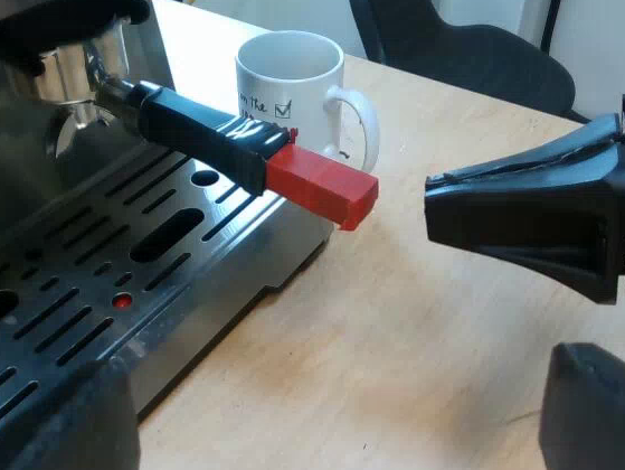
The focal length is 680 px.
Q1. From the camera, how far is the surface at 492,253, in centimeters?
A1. I'd say 26.2 cm.

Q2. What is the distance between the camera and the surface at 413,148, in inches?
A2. About 23.2 in.

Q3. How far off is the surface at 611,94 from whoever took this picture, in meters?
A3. It's roughly 1.453 m from the lens.

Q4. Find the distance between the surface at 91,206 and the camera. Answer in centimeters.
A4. 43.0 cm.

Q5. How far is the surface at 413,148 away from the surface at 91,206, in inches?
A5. ~11.1 in

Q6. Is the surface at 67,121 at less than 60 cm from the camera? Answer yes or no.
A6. Yes

